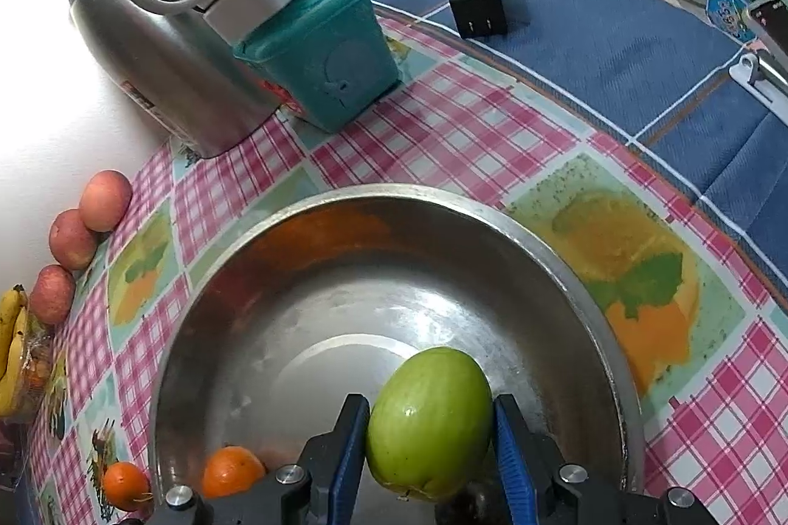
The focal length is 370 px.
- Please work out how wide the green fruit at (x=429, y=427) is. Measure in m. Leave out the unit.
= 0.035
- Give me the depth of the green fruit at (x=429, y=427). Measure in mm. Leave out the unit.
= 100
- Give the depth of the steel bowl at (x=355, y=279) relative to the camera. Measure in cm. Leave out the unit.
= 18.2
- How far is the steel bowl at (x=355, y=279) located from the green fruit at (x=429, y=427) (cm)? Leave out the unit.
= 10.1
